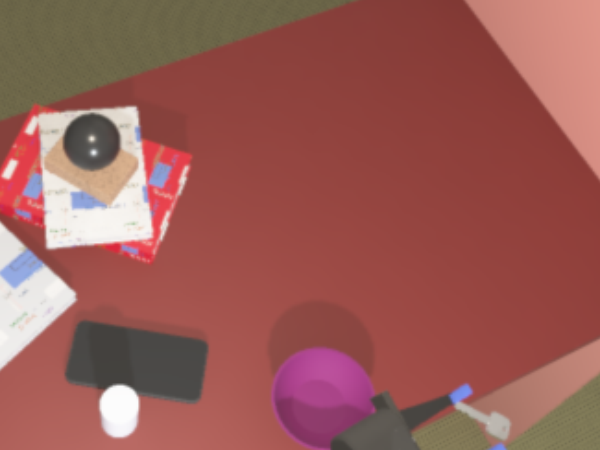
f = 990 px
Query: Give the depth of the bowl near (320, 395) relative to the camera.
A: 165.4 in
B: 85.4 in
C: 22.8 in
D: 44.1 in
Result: D
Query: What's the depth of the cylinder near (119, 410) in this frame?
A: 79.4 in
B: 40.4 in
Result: B
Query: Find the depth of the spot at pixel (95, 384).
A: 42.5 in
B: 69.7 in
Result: A
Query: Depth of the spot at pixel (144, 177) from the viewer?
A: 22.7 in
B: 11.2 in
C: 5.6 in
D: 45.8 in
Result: D
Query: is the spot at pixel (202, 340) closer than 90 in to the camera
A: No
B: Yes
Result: B
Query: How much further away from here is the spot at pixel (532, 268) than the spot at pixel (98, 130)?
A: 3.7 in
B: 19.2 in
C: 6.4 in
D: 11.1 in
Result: C
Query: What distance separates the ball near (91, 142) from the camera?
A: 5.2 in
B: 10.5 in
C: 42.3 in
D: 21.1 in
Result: C
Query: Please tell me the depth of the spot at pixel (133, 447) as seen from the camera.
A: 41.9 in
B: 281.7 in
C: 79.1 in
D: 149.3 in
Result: A
